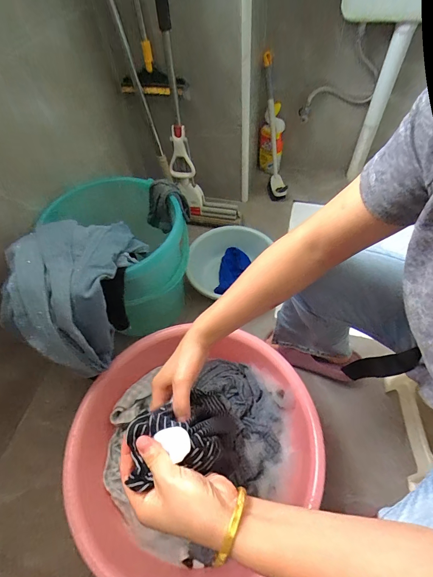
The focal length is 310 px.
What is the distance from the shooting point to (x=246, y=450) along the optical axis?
2.212 feet

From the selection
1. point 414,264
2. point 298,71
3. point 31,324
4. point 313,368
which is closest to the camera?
point 414,264

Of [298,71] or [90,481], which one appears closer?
[90,481]

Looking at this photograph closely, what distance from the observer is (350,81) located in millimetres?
1152

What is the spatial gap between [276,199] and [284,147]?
0.711ft

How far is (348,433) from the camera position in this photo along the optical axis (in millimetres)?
750

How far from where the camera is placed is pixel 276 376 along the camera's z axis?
68.7 cm

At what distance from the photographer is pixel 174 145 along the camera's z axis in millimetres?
1004

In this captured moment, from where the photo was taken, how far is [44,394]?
31.67 inches

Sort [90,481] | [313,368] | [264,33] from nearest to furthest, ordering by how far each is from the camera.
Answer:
1. [90,481]
2. [313,368]
3. [264,33]

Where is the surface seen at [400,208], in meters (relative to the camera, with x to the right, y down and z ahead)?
(0.167, -0.072, 0.279)

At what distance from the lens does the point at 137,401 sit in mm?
711

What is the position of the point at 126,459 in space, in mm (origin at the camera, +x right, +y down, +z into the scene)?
(-84, 160, 288)

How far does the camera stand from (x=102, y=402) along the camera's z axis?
0.672 metres

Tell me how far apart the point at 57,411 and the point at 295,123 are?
1.311 meters

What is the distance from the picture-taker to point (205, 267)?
3.600 ft

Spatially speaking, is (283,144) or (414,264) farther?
(283,144)

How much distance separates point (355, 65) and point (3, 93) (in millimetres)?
1137

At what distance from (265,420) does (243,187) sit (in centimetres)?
86.7

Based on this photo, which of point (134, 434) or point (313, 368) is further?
point (313, 368)

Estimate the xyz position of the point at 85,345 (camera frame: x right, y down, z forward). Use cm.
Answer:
(-24.5, 10.6, 57.4)

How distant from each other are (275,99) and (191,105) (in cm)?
38.7

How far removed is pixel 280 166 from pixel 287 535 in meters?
1.314
